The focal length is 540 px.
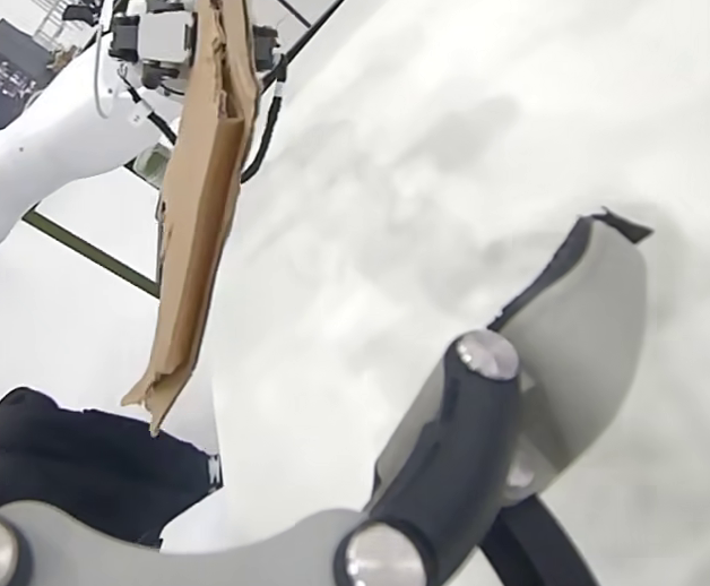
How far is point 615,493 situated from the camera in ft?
0.869

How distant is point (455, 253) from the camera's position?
0.367m

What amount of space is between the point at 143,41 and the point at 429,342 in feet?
0.784

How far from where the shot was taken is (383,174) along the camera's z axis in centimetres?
44.6

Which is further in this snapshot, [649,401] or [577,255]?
[649,401]

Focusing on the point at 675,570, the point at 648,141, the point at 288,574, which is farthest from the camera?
the point at 648,141

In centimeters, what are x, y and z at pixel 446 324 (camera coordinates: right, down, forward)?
(5.1, 1.6, 35.2)

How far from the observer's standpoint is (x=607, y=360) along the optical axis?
0.297 ft

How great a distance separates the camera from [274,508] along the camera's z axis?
388 mm

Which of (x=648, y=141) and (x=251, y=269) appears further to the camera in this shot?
(x=251, y=269)

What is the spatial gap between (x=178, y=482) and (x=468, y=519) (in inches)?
44.36

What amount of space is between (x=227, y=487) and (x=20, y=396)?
31.91 inches

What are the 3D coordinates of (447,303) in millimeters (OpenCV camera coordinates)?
(53, 5, 358)

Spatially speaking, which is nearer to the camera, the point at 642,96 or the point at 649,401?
the point at 649,401

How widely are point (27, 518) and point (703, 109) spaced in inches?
13.20

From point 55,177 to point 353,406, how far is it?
0.337m

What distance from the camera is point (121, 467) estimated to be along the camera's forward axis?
1.012 meters

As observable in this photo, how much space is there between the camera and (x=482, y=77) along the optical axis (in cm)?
41.0

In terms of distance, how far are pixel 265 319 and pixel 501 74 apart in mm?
268

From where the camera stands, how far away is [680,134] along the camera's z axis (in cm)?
29.9

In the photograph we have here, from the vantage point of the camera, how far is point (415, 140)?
43.6 cm

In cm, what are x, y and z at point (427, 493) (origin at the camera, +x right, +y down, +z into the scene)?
(0.8, 2.3, 7.3)

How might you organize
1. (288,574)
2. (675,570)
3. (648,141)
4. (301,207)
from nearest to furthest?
(288,574) < (675,570) < (648,141) < (301,207)
